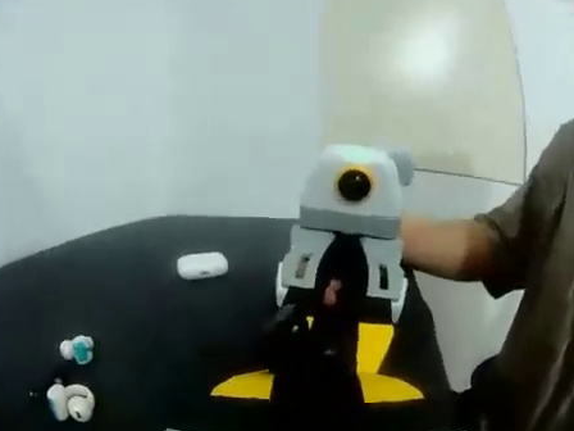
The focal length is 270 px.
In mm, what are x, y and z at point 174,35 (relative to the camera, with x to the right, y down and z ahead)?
(-411, -642, 745)

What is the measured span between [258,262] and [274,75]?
56.9 centimetres

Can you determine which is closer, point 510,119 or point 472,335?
point 510,119

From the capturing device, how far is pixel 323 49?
0.64 meters

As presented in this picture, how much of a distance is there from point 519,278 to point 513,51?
0.72 metres

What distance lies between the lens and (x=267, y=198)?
74.9cm

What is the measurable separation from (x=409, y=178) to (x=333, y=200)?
0.218 feet

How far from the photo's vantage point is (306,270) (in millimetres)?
180

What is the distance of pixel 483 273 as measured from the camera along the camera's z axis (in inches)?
10.82

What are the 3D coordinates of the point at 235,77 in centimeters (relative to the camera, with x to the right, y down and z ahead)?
(-16.1, -40.9, 72.2)

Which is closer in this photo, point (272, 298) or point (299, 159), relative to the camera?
point (272, 298)

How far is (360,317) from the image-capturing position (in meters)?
0.14

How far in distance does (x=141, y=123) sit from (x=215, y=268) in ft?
2.13

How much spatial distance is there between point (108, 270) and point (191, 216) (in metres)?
0.47

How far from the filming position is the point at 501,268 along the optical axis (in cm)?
26.2

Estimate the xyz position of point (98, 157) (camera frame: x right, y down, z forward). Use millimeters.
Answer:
(-499, -166, 576)

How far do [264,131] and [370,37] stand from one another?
0.40 meters

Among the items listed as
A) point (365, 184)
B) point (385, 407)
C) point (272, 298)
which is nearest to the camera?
point (385, 407)

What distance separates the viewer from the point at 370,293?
0.513ft

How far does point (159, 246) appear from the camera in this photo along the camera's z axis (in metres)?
0.43

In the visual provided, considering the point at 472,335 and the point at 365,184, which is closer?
the point at 365,184

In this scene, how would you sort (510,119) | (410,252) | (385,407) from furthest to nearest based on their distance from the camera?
(510,119) → (410,252) → (385,407)

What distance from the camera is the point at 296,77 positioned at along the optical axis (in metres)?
0.68
